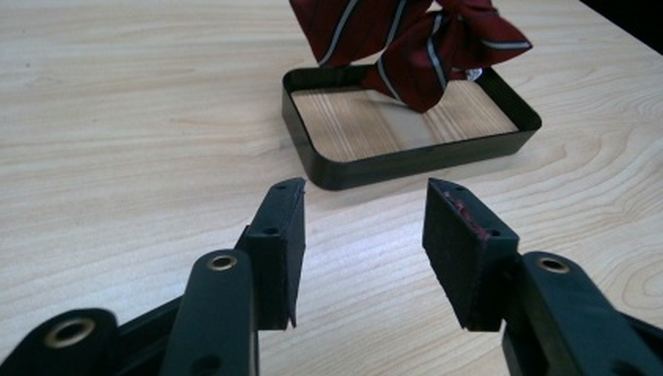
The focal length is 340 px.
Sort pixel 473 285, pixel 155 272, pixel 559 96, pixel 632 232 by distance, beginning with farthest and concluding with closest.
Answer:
pixel 559 96 > pixel 632 232 > pixel 155 272 > pixel 473 285

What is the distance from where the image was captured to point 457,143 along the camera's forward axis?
0.791 feet

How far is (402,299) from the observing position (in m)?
0.197

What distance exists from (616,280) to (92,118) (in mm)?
377

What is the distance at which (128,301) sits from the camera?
0.562ft

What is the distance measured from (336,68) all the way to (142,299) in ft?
0.683

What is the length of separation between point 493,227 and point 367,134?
0.192m

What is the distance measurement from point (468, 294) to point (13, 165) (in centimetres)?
25.7

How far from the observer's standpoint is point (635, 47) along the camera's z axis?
1.578 feet

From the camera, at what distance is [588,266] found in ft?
0.768

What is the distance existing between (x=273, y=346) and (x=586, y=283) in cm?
14.7

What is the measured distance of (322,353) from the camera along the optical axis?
0.567 feet

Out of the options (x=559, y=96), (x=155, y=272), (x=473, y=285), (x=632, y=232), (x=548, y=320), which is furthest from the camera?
(x=559, y=96)

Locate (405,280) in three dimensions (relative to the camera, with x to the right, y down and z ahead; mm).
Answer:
(44, 56, 205)

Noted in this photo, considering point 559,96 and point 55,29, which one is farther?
point 559,96

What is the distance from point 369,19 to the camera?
212mm

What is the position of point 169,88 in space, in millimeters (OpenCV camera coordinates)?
(-126, -77, 265)

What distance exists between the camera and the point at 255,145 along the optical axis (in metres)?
0.247

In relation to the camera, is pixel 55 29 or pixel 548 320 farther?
pixel 55 29

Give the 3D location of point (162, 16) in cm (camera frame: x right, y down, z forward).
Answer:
(-16.0, -16.3, 32.2)

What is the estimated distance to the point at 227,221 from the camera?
208 millimetres

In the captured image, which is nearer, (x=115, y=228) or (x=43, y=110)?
(x=115, y=228)
